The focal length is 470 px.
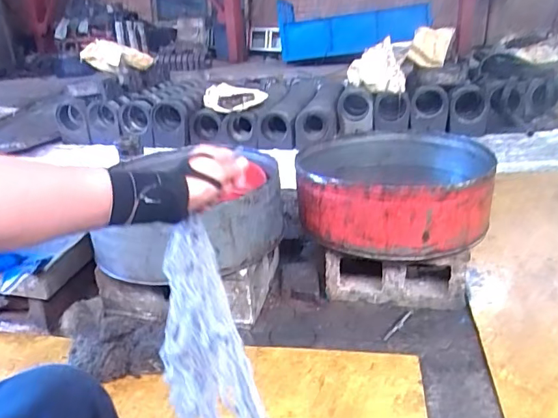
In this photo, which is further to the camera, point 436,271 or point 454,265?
point 436,271

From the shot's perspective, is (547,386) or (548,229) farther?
(548,229)

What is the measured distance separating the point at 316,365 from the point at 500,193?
4.015 ft

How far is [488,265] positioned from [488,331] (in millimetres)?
324

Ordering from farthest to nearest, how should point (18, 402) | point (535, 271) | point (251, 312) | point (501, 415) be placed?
1. point (535, 271)
2. point (251, 312)
3. point (501, 415)
4. point (18, 402)

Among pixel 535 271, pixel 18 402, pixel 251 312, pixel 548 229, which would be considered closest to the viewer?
pixel 18 402

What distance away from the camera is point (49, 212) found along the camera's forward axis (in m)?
0.40

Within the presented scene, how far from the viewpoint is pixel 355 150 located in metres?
1.59

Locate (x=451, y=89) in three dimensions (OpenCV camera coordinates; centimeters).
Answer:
(99.5, -68.9, 273.4)

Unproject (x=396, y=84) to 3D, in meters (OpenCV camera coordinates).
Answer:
(0.676, -0.716, 2.720)

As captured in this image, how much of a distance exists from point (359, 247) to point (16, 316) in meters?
1.01

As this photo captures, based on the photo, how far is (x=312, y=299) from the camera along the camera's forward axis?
4.436ft

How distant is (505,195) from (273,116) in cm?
137.4

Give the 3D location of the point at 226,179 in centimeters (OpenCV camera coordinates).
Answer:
(-6.3, -3.5, 56.3)

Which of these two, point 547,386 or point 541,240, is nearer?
point 547,386

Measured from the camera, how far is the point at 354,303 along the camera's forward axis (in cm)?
132.4

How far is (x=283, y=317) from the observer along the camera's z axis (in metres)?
1.33

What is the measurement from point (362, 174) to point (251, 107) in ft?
4.51

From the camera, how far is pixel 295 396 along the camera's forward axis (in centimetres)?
106.1

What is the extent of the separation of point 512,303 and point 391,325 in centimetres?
35.1

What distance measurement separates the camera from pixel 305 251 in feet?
5.28

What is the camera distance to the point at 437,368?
3.573 ft

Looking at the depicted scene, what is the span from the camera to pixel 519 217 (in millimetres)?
1717
